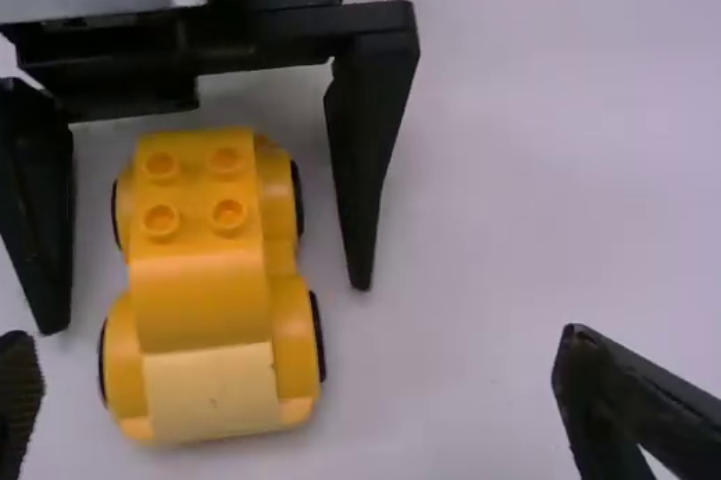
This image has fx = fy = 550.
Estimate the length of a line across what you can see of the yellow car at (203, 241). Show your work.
Physical size ≈ 8.0 cm
Edge pixels: (196, 131), (217, 438)
Size in the image = √((217 - 196)² + (438 - 131)²) = 308 px
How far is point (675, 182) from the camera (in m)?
0.210
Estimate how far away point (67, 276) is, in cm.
17.7
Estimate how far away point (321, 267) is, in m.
0.189
